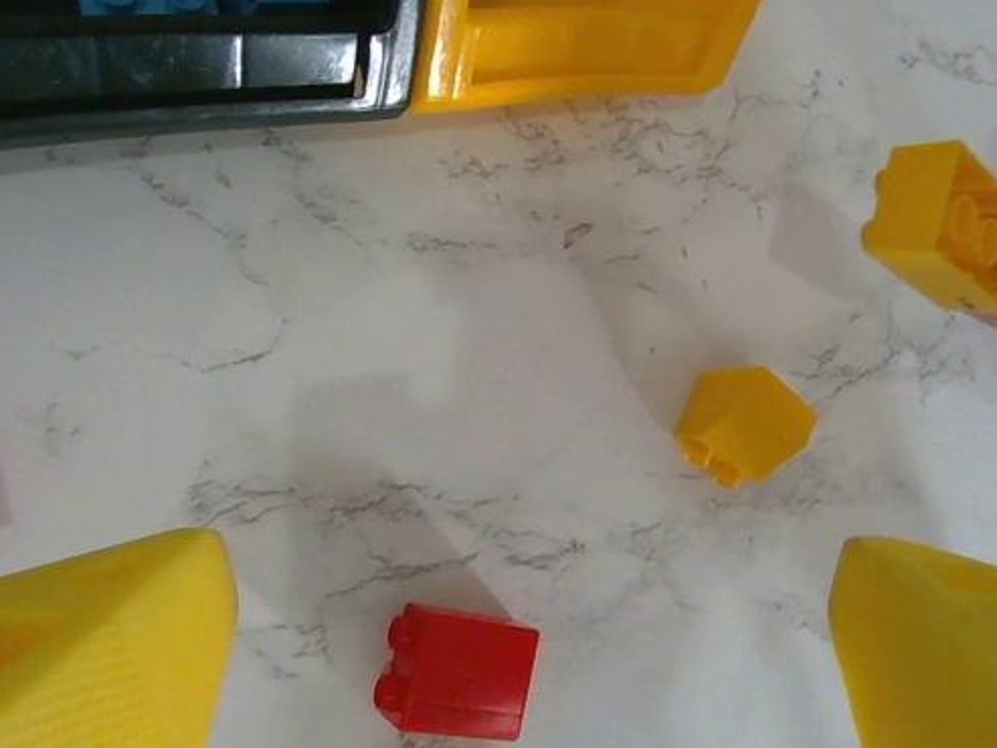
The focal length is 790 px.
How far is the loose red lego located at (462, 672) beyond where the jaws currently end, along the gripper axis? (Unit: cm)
7.6
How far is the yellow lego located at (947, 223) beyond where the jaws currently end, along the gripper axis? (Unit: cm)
12.9
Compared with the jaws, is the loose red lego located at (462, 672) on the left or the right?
left
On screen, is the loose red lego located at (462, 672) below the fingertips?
yes
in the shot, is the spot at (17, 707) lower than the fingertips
yes
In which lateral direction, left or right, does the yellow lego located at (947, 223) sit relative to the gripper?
right
